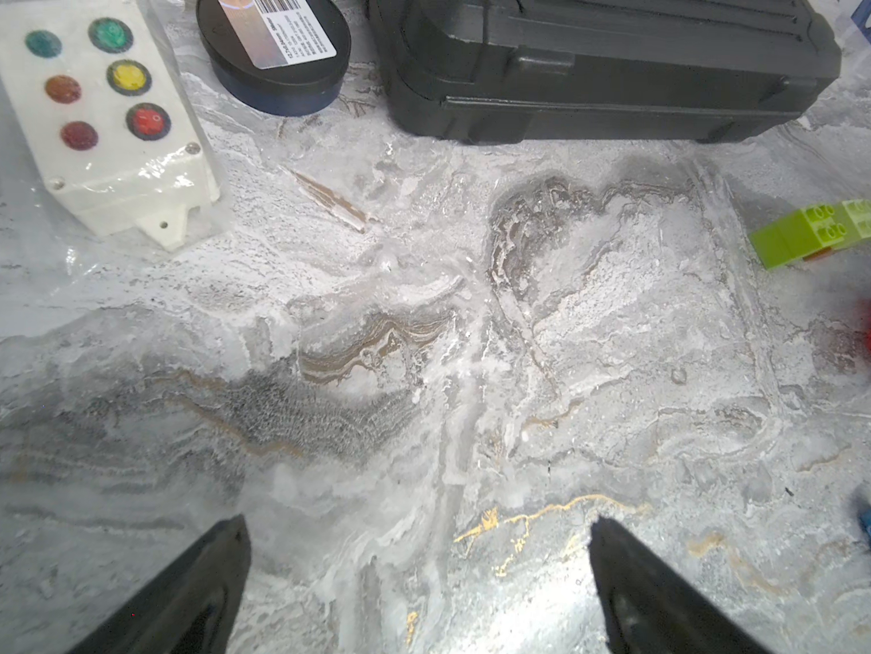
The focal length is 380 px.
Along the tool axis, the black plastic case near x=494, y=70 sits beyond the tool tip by 17 centimetres.
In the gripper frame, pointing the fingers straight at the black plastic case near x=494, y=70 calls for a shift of 4 centimetres right and 11 centimetres up.
